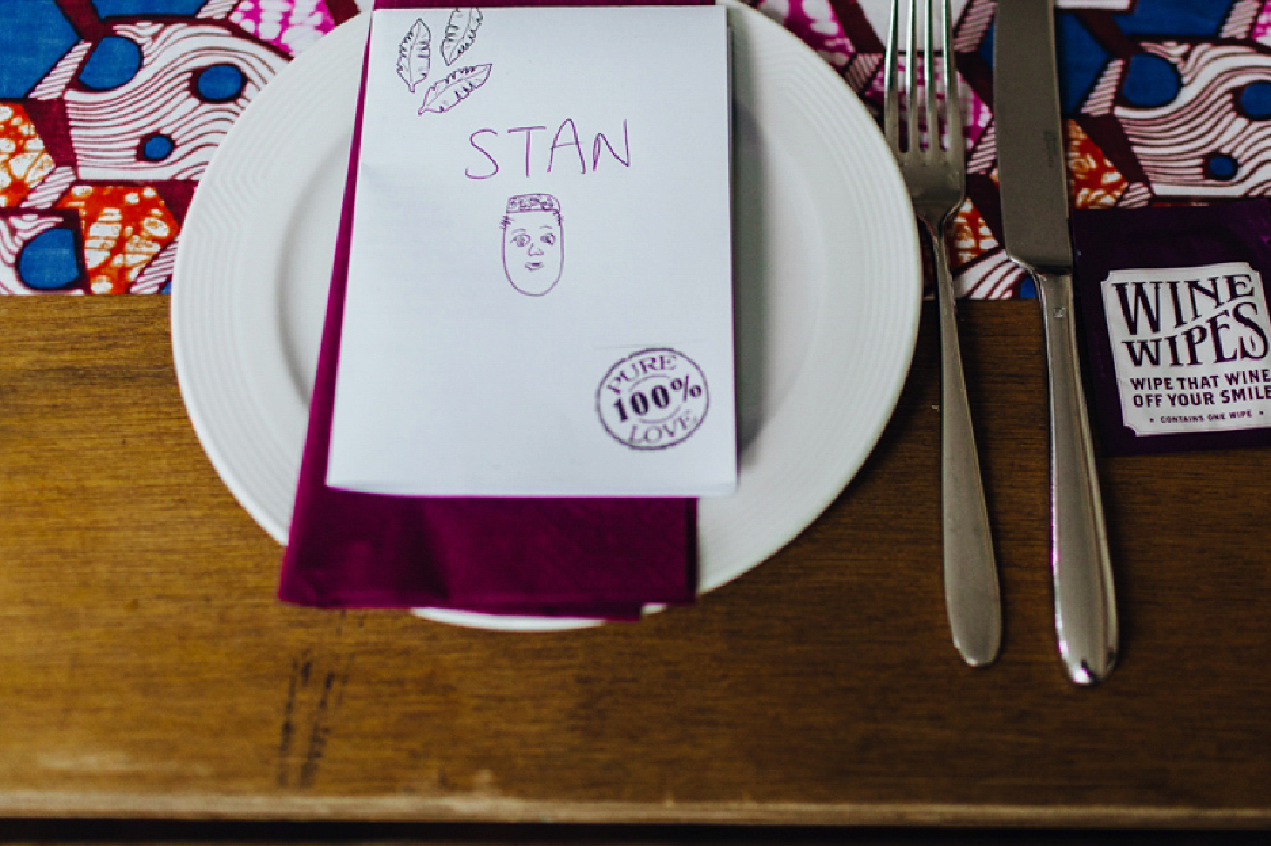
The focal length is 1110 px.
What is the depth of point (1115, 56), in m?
0.401
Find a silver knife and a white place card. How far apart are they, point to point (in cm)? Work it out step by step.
Silver knife: pixel (1053, 279), depth ≈ 35.5 cm
White place card: pixel (541, 260), depth ≈ 33.1 cm
Gap in the image plane ≈ 15.8 cm
Depth gap = 35.5 − 33.1 = 2.4 cm
Distance = √(gap in the image plane² + depth gap²) = √(15.8² + 2.4²) = 16.0 cm
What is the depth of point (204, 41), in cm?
39.4
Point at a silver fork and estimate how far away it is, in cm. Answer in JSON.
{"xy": [936, 212], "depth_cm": 36.3}
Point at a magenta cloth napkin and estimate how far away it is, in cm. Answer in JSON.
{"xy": [483, 528], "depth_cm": 30.8}
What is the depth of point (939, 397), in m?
0.347
